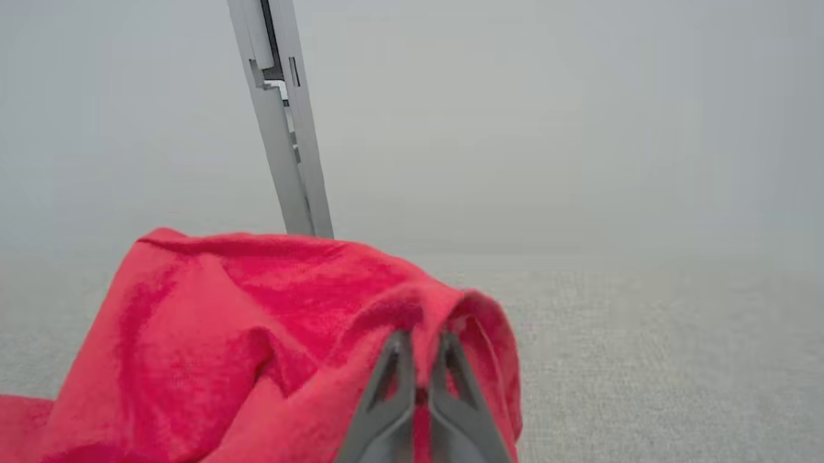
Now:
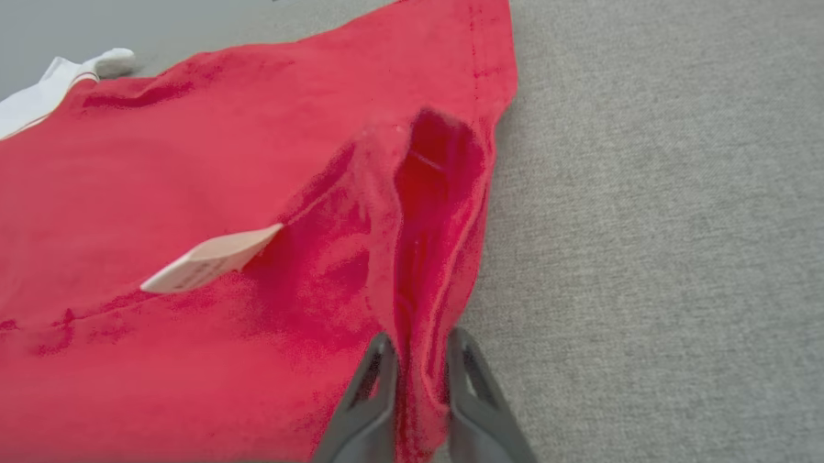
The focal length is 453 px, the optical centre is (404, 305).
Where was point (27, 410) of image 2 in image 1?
out of view
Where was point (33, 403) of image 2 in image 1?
out of view
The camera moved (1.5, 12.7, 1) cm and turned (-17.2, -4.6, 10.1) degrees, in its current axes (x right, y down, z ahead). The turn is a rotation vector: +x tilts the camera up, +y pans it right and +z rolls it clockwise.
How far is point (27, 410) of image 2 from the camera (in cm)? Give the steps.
Same point in image 1: out of view, so can't triangulate
Depth ≈ 16.2 cm
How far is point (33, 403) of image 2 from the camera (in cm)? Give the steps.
Same point in image 1: out of view, so can't triangulate
Depth ≈ 16.3 cm
